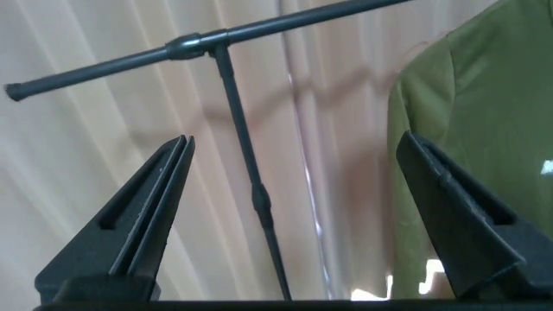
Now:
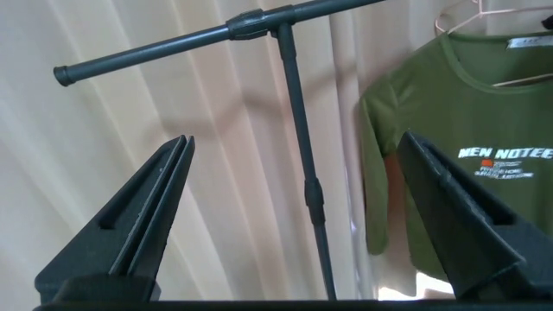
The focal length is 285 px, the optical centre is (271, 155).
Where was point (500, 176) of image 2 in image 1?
hidden
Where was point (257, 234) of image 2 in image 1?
[229, 235]
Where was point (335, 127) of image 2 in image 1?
[296, 135]
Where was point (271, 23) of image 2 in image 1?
[207, 45]
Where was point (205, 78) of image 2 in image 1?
[171, 88]
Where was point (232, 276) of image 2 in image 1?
[205, 275]
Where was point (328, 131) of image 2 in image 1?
[290, 139]
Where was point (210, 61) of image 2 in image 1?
[175, 73]
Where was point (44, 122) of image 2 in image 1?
[20, 127]
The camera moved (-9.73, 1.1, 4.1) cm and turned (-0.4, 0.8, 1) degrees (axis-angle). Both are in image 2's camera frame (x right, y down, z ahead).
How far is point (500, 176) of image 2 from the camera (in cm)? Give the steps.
Same point in image 1: hidden, so can't triangulate
Depth by eye ≈ 45.4 cm
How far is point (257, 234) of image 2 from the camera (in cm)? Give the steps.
Same point in image 1: (229, 235)
Lens distortion: small
Corrected for the turn = (229, 235) rotated by (0.4, -0.8, -1) degrees = (226, 234)
Disparity in x = 226 − 257 = -31 px
Pixels from centre = 226 − 271 = -45 px
Depth = (focal length × move right − pixels from centre × move ahead) / disparity = (285 × (-9.73) − (-45) × 4.1) / (-31) = (-2773.05 − (-184.5)) / (-31) = -2588.55 / (-31) = 83.5 cm
